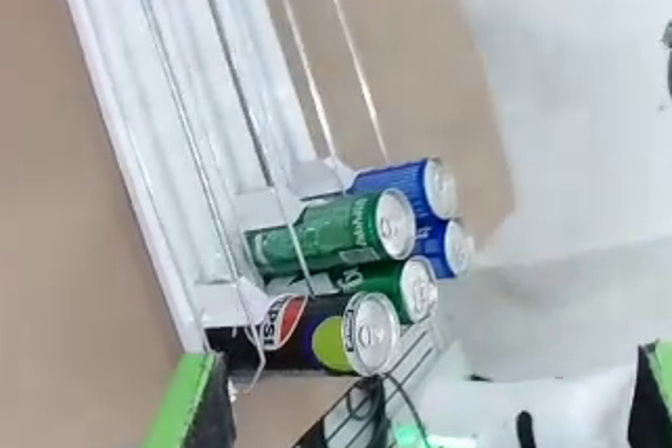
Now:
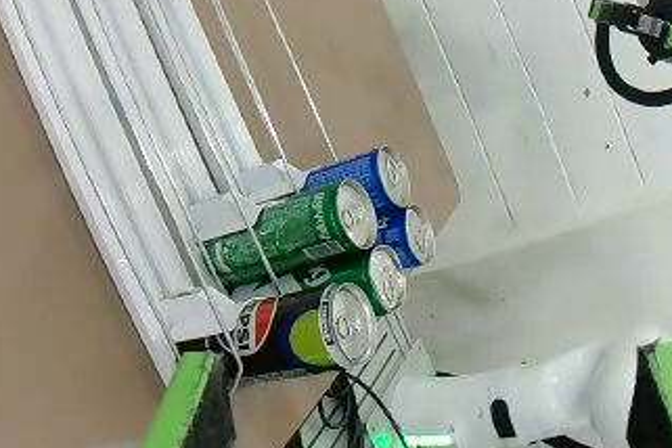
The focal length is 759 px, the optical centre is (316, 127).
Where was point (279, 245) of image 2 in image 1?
[317, 245]
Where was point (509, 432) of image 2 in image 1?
[531, 445]
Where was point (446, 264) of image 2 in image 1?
[500, 263]
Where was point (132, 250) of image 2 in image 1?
[174, 233]
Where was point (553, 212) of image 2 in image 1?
[611, 225]
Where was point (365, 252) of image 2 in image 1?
[399, 262]
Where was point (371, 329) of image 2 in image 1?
[396, 338]
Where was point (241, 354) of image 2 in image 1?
[265, 348]
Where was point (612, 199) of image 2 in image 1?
[671, 219]
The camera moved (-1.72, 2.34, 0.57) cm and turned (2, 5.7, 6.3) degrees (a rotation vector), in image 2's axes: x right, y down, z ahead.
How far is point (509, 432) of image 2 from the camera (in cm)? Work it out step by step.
Match in image 1: (531, 445)
Lens distortion: too large to triangulate
Estimated depth ≈ 93.7 cm
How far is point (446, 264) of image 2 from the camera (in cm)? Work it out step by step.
Match in image 1: (500, 263)
Lens distortion: small
With the camera's turn undone = (500, 263) rotated by (-2, -5.7, -6.3) degrees = (438, 271)
Shift in x = 438 - 446 = -8 px, too small to triangulate
Estimated depth ≈ 218.8 cm
